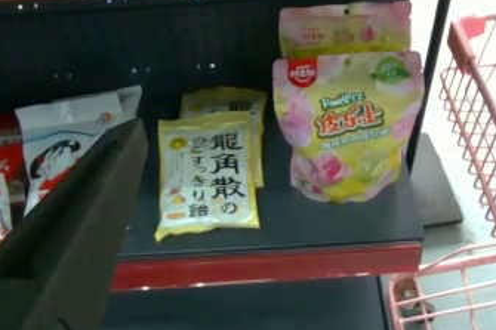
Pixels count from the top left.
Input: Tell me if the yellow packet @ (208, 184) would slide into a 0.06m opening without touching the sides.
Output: Nope.
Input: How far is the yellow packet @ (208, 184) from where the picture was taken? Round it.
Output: 64cm.
